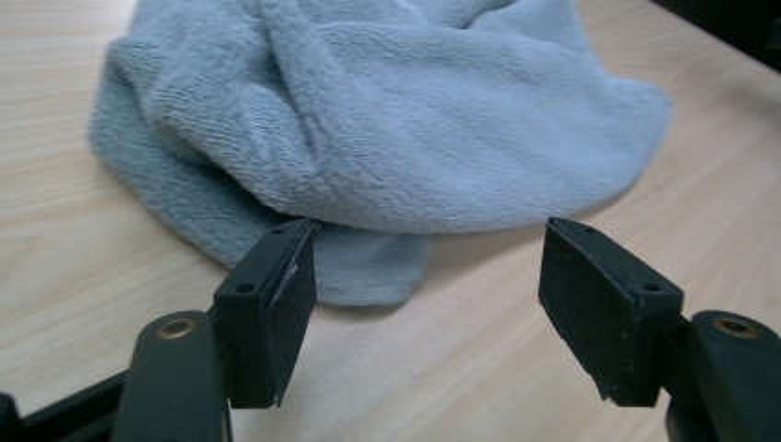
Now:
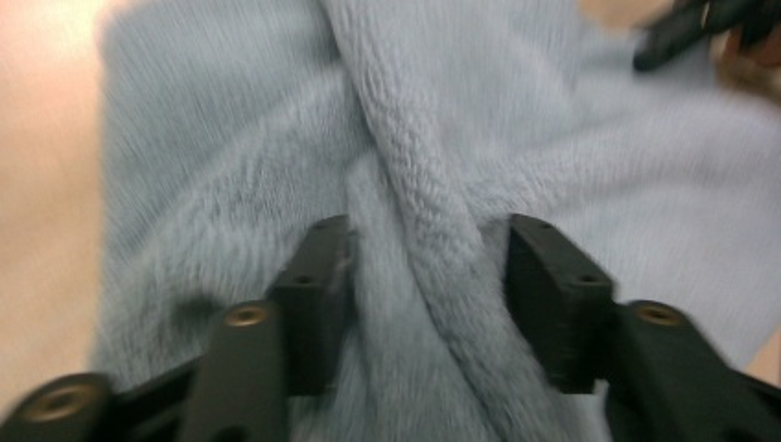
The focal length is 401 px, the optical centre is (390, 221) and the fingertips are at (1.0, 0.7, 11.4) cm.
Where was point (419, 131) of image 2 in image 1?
[583, 179]
